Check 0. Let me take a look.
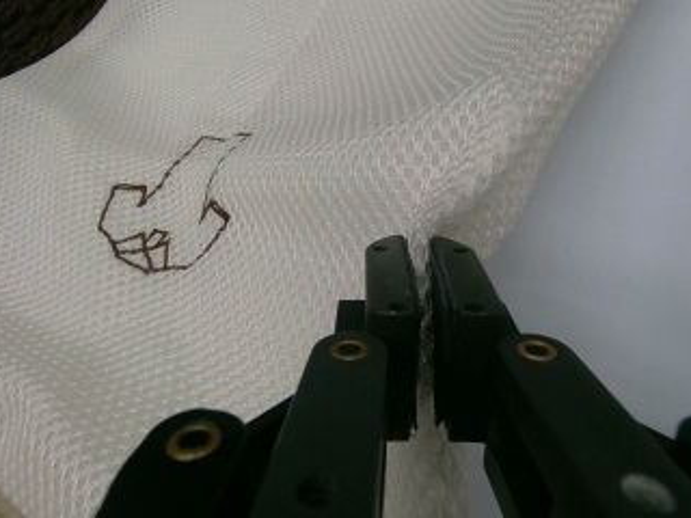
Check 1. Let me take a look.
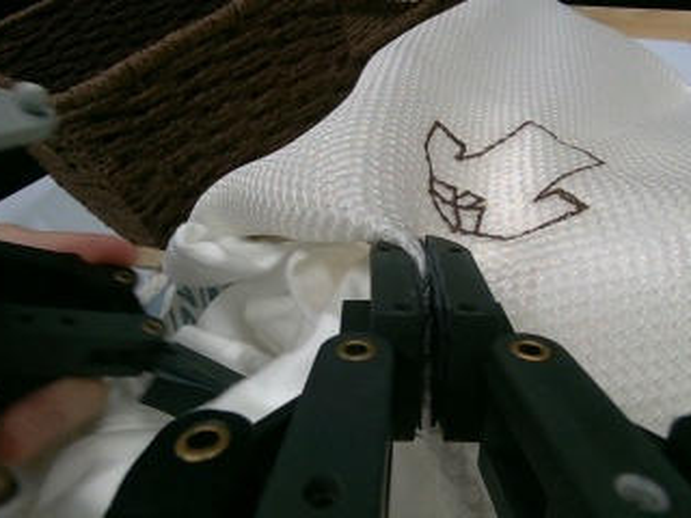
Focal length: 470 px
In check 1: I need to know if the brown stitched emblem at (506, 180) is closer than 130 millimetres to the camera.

No

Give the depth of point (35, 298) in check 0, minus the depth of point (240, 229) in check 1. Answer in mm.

32 millimetres

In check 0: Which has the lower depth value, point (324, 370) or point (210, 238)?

Point (324, 370)

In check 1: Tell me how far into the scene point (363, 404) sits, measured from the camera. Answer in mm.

61 millimetres

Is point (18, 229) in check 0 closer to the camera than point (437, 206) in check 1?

No

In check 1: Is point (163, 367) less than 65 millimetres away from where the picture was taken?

No

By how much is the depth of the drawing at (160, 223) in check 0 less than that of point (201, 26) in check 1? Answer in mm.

30 millimetres

